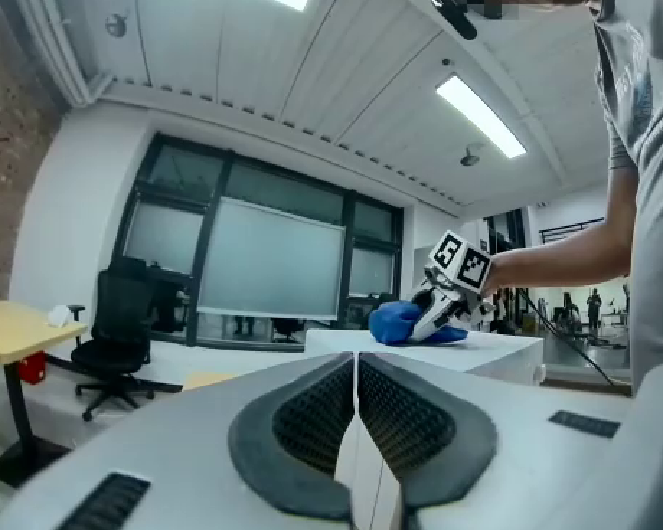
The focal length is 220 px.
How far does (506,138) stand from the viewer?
1419 millimetres

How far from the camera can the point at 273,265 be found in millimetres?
2635

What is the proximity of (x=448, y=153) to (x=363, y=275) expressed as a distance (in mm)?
2050

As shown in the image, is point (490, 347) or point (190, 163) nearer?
point (490, 347)

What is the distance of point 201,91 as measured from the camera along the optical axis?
5.823 feet

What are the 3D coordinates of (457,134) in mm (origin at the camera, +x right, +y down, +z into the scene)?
(1410, -1480, 1975)

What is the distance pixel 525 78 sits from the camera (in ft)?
3.415

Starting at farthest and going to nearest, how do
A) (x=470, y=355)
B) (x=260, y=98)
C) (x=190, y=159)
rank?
(x=190, y=159)
(x=260, y=98)
(x=470, y=355)

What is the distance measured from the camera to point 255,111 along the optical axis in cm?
208.9

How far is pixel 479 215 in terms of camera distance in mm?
3376

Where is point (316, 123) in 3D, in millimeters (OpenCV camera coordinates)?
(-204, -1620, 2215)

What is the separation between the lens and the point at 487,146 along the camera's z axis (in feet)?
6.598

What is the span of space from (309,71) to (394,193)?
202.5 cm

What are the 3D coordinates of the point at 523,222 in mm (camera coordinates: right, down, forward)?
(6697, -1403, 5858)

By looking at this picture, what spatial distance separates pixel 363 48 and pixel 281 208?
6.642ft

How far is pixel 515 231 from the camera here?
18.386 ft

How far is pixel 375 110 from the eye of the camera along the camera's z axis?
1.900 m

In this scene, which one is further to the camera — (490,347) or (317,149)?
(317,149)

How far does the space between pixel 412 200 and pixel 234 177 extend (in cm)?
261.4

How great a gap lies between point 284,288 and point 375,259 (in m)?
1.405

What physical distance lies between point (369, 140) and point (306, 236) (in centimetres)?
146.8

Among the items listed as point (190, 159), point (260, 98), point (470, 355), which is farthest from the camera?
point (190, 159)
